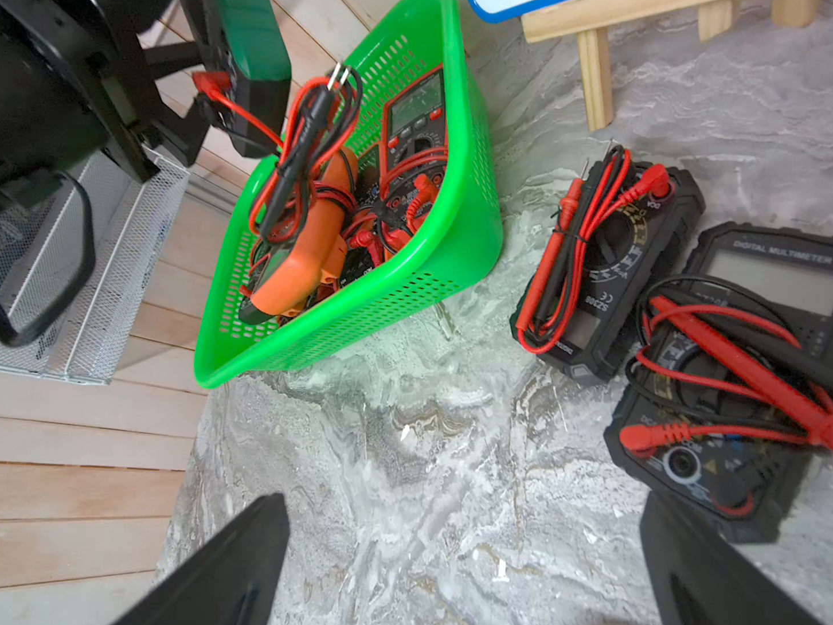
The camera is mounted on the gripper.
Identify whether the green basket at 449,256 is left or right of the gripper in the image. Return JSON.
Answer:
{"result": "left"}
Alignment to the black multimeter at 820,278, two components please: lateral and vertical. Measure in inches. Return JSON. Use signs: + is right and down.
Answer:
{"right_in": 5.5, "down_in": -1.0}
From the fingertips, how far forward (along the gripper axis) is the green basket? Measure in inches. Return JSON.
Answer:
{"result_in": 7.2}
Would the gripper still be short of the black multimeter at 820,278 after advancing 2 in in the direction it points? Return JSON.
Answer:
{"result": true}
